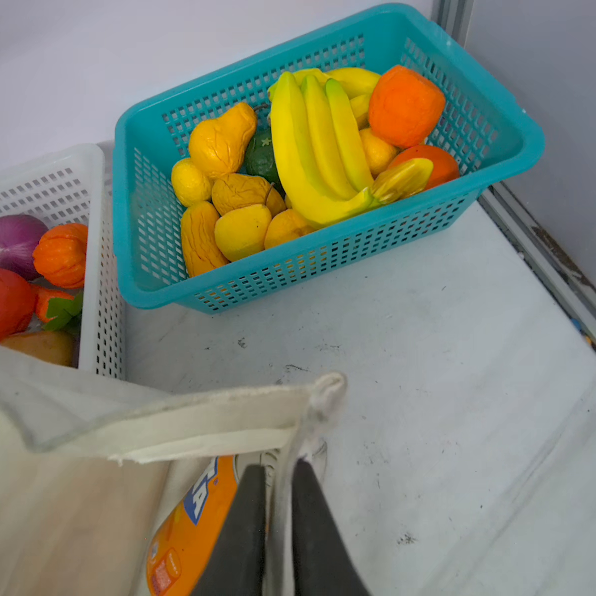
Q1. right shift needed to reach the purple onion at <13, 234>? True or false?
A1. False.

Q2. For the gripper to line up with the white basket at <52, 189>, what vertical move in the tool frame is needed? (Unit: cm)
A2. 0.7 cm up.

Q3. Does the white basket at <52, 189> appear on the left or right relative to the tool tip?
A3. Left.

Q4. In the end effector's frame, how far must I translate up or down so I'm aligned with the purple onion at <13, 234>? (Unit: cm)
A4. 3.1 cm down.

